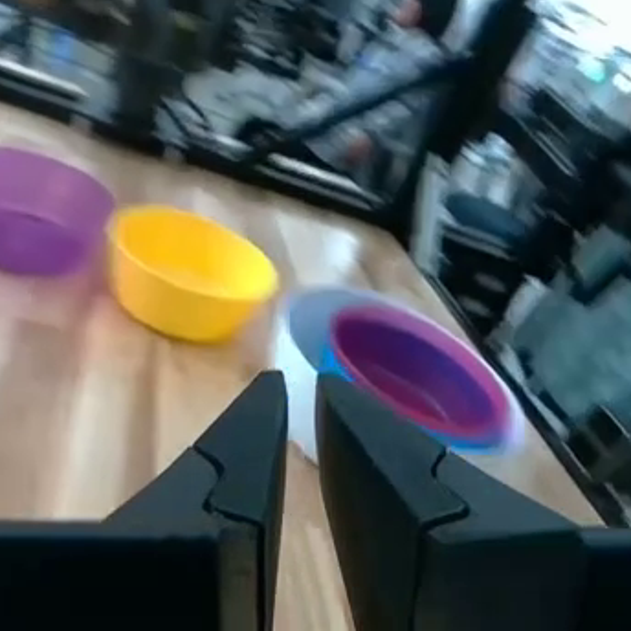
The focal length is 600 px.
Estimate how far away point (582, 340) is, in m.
3.226
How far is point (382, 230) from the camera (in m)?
0.891
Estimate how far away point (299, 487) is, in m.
0.333
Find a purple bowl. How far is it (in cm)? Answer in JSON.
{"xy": [395, 353], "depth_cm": 43.2}
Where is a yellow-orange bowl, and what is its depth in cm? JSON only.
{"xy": [195, 272], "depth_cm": 48.4}
